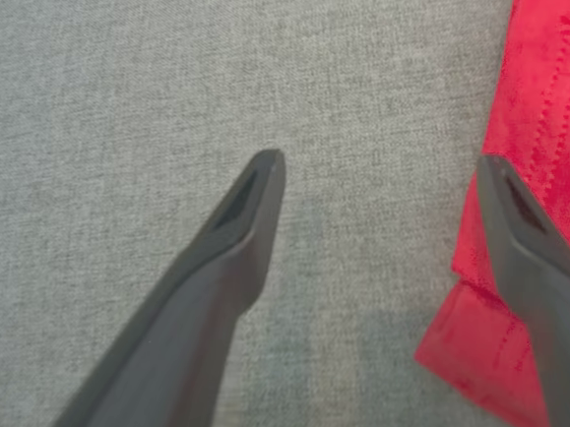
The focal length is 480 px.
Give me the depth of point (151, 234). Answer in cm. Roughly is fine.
Depth: 15 cm.

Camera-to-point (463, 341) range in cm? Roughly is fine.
11 cm.

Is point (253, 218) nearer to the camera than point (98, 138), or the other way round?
It looks like point (253, 218) is nearer.

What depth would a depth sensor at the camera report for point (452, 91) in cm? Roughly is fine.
I'd estimate 13 cm.

